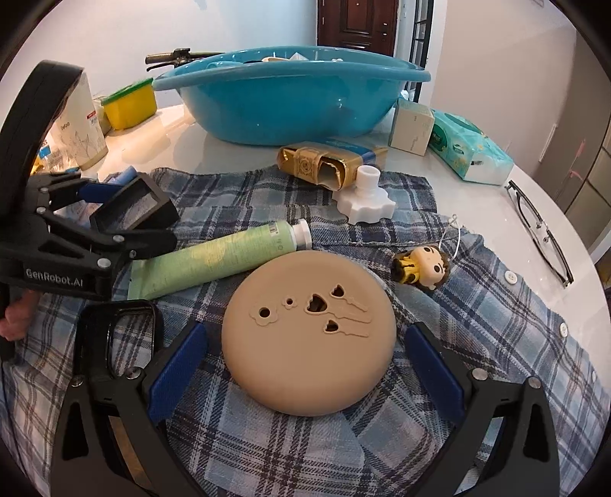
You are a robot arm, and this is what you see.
Compute the depth of the tan round disc seen at <309, 344> in camera coordinates. Use mm. Answer: 94mm
Guess how far the blue basin seen at <290, 73> is from the lens. Use mm. Answer: 119mm
What is the distance between the camera and the tissue pack seen at <466, 153>? Use mm. Answer: 183mm
Estimate the distance between the camera and the green tube seen at <214, 256>. Use mm. Answer: 122mm
Tell me the distance between the camera and the white knob seen at <365, 199>. Use mm. Answer: 147mm
